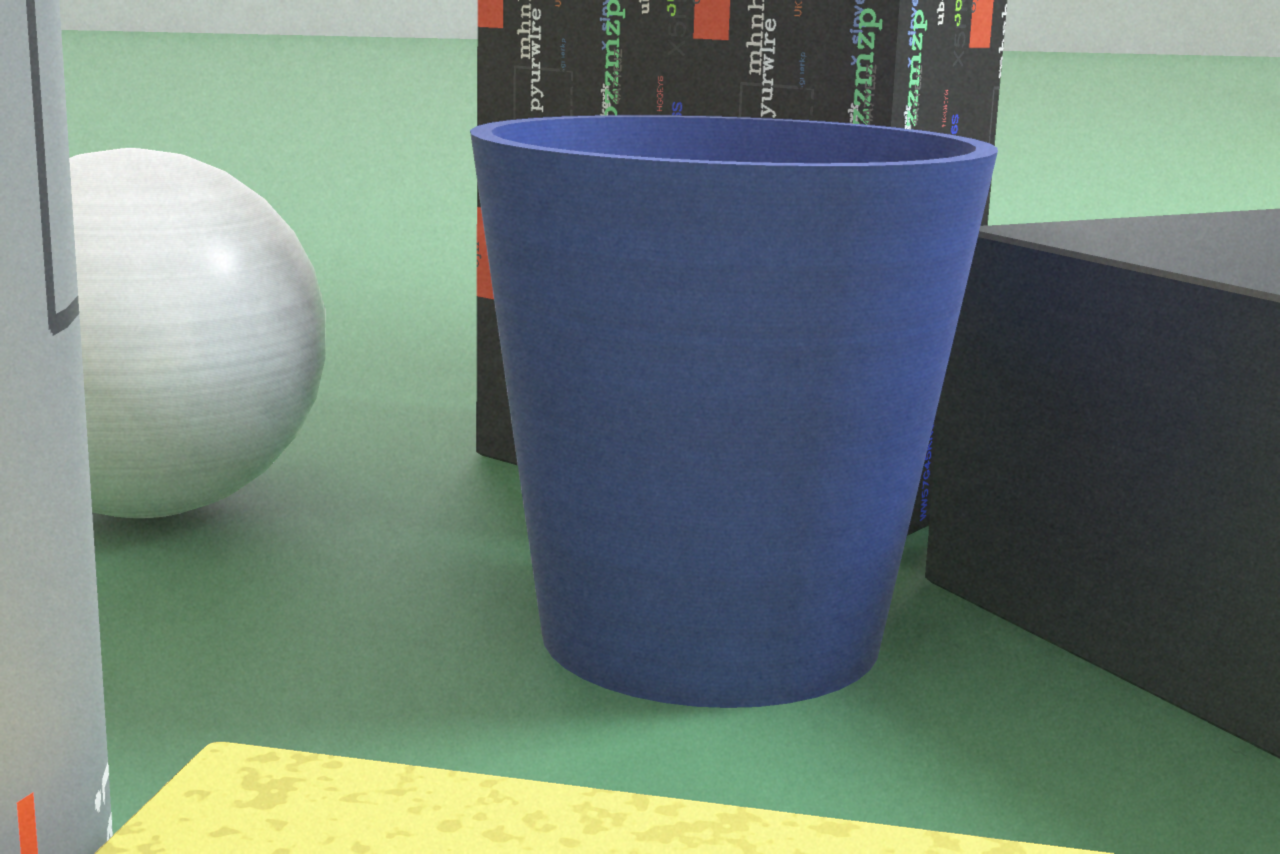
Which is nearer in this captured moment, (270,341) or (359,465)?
(270,341)

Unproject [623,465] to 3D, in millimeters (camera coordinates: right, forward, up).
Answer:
(-2, 214, -5)

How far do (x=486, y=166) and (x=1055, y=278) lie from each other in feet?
0.29

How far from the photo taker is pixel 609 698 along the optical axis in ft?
0.74

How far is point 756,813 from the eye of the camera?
140 mm

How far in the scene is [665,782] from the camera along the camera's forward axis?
20.3cm

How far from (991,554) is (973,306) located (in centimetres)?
4.0

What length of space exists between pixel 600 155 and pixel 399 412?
0.605 feet

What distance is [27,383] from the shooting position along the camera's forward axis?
0.13 metres

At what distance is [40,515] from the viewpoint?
5.21 inches

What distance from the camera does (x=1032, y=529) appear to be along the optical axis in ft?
0.82

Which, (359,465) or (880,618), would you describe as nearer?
(880,618)

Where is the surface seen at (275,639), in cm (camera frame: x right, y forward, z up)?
(-5.5, 24.3, -3.2)

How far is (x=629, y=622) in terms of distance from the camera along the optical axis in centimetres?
22.3

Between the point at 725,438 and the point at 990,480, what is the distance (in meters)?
0.07

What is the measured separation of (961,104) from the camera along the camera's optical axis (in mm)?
282

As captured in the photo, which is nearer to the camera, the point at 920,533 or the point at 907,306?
the point at 907,306
